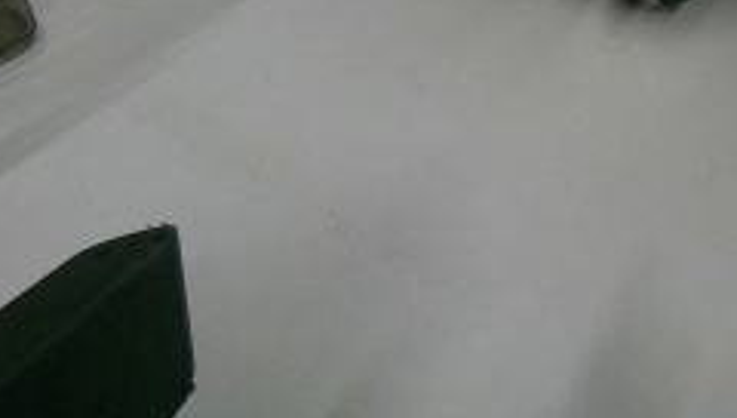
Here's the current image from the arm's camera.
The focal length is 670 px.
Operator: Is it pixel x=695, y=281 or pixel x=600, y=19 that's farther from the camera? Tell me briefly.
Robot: Comparing pixel x=695, y=281 with pixel x=600, y=19, the object at greater depth is pixel x=600, y=19.
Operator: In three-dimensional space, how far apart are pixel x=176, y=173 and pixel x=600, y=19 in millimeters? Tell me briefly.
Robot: The 3D distance between pixel x=176, y=173 and pixel x=600, y=19 comes to 146 mm.
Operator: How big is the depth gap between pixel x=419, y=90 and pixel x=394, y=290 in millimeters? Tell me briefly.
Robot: From the camera, pixel x=419, y=90 is more distant than pixel x=394, y=290 by 41 mm.
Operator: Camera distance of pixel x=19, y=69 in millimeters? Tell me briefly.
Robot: Pixel x=19, y=69 is at a depth of 188 mm.
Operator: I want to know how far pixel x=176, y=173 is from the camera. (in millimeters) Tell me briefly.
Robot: The camera sees pixel x=176, y=173 at a depth of 169 mm.
